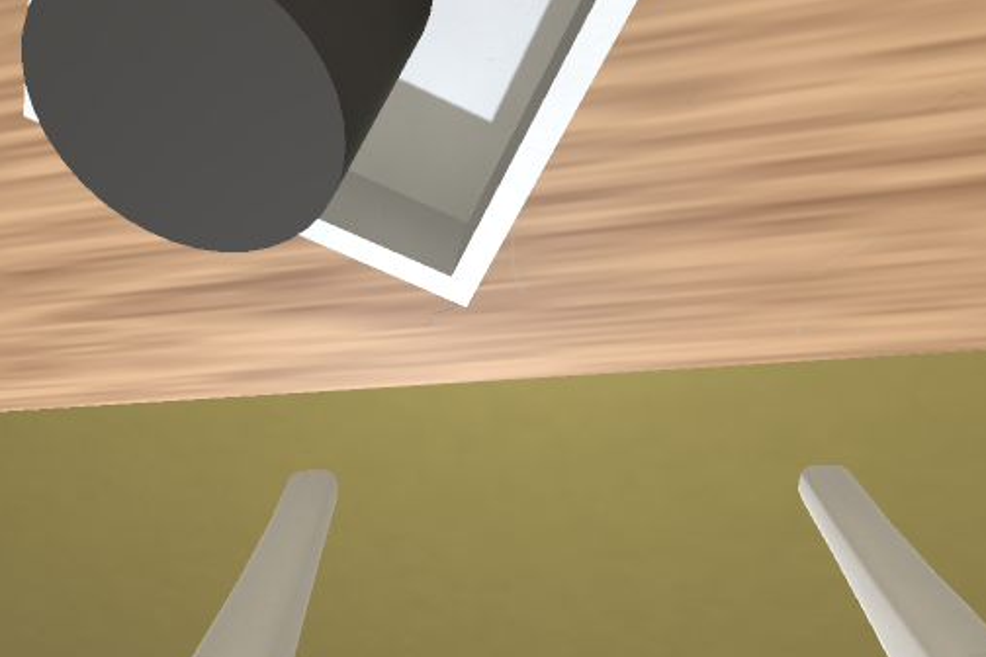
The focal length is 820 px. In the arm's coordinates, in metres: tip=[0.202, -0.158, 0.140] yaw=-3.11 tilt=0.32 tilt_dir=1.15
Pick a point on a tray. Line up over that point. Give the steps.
Tray: at (460, 51)
Going straight down, the gripper lands at: (595, 156)
Error right in the picture: about -0.030 m
Error up in the picture: about 0.025 m
Picture right, in the arm's axes = (cos(yaw), sin(yaw)) = (cos(-3.11), sin(-3.11)) = (-1.000, -0.032)
Picture up, in the arm's axes = (-sin(yaw), cos(yaw)) = (0.032, -1.000)
Move = error right * picture right + error up * picture up = -0.030 * (-1.000, -0.032) + 0.025 * (0.032, -1.000) = (0.031, -0.024) m
New position = tip + move = (0.202, -0.158) + (0.031, -0.024) = (0.233, -0.182) m
Length of the move = sqrt(0.031^2 + (-0.024)^2) = 0.039 m
Lined up before moving (within 0.02 m)? 0.039 >= 0.02, so no
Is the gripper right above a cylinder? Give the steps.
Cylinder: at (231, 47)
Going straight down, the gripper lands at: (595, 156)
Error right in the picture: about -0.049 m
Error up in the picture: about 0.052 m
Picture right, in the arm's axes = (cos(yaw), sin(yaw)) = (cos(-3.11), sin(-3.11)) = (-1.000, -0.032)
Picture up, in the arm's axes = (-sin(yaw), cos(yaw)) = (0.032, -1.000)
Move = error right * picture right + error up * picture up = -0.049 * (-1.000, -0.032) + 0.052 * (0.032, -1.000) = (0.051, -0.050) m
New position = tip + move = (0.202, -0.158) + (0.051, -0.050) = (0.253, -0.208) m
Length of the move = sqrt(0.051^2 + (-0.050)^2) = 0.071 m
Lined up (within 0.02 m)? 0.071 >= 0.02, so no
